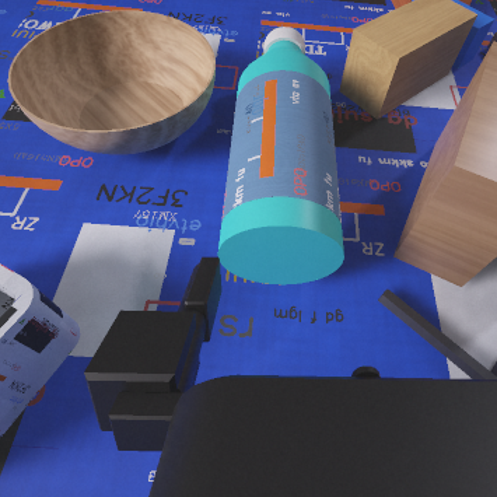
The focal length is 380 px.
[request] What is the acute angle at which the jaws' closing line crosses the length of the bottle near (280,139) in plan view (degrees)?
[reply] 90°
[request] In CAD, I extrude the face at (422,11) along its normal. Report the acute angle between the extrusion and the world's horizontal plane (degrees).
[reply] 90°
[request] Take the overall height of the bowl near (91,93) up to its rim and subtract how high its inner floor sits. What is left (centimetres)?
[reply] 4.1 cm
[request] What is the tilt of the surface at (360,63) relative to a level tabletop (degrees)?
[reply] 90°
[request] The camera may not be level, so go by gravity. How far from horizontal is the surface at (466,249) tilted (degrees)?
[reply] 90°
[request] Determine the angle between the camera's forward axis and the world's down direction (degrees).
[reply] 29°
